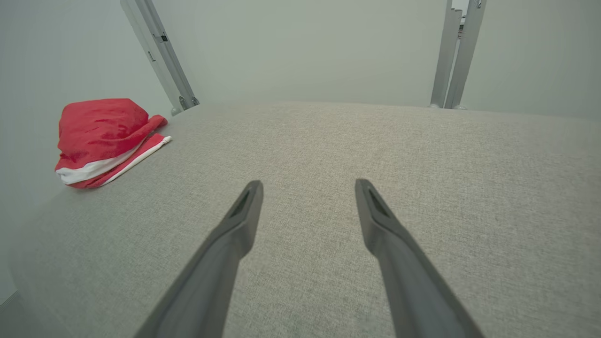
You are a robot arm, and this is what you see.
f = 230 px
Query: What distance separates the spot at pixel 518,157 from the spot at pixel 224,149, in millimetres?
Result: 385 millimetres
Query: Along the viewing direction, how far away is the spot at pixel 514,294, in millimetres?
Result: 156 millimetres
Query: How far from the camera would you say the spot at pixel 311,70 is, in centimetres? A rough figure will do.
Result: 74 centimetres
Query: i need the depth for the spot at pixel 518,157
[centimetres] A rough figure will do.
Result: 25 centimetres
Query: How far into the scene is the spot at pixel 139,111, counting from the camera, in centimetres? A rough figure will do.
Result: 46 centimetres
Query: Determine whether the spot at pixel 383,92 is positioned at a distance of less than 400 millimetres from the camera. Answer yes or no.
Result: no
